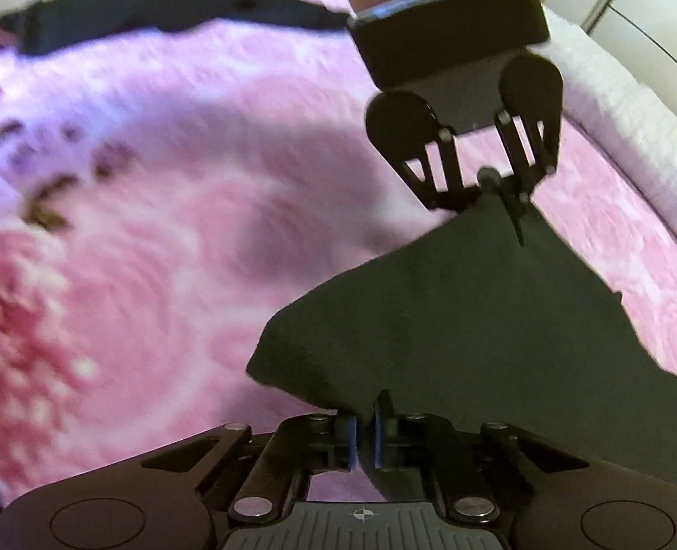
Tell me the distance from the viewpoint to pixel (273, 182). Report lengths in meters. roughly 0.266 m
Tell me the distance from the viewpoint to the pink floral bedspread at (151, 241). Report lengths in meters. roughly 0.219 m
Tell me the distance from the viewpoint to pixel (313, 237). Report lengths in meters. roughly 0.248 m
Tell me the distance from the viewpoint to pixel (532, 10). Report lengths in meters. roughly 0.100 m
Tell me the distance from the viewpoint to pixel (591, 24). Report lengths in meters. roughly 1.234 m
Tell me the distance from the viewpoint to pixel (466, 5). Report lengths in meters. roughly 0.104 m
